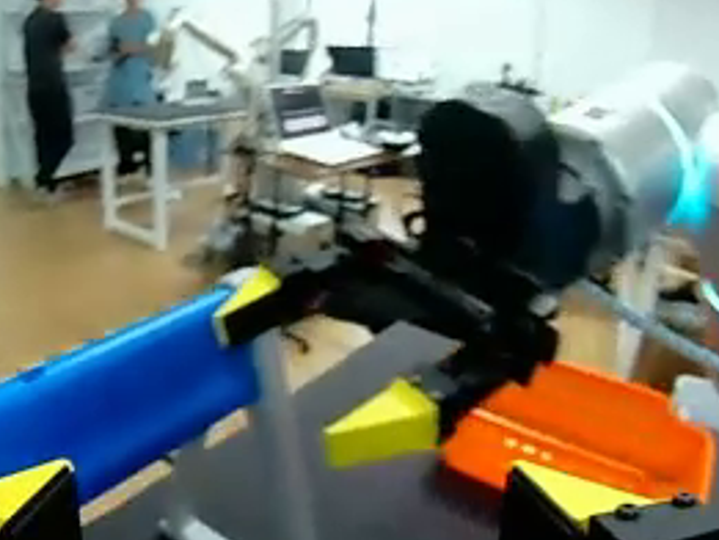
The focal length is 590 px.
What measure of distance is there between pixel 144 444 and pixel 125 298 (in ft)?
8.15

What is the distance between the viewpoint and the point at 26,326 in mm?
2198

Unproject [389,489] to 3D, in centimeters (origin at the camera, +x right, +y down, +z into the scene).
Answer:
(3.4, 21.7, 55.3)

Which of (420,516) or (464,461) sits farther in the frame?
(464,461)

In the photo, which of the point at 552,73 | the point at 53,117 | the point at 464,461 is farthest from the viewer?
the point at 552,73

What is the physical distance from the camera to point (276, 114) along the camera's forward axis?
2.17m

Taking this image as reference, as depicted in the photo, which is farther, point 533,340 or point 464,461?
point 464,461

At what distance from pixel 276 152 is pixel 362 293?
190.9 cm

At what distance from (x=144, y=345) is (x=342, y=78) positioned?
6.09 metres

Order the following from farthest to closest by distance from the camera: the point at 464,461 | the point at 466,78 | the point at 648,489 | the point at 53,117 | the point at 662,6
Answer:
1. the point at 466,78
2. the point at 662,6
3. the point at 53,117
4. the point at 464,461
5. the point at 648,489

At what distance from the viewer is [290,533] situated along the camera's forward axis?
367mm

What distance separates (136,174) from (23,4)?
68.39 inches

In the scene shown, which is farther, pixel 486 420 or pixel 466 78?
pixel 466 78

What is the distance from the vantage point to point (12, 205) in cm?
369.1

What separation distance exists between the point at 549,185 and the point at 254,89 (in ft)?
8.84

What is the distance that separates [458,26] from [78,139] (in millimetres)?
3622

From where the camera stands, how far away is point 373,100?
5420mm

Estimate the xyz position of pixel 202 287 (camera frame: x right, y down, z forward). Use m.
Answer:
(-0.751, 0.089, 2.743)

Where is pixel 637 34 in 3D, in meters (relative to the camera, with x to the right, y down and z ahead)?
(2.449, -1.981, 4.349)

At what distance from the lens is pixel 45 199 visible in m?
3.86

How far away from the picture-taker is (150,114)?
302.9 cm

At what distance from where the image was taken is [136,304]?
251.6cm

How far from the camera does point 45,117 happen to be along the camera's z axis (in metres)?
3.46
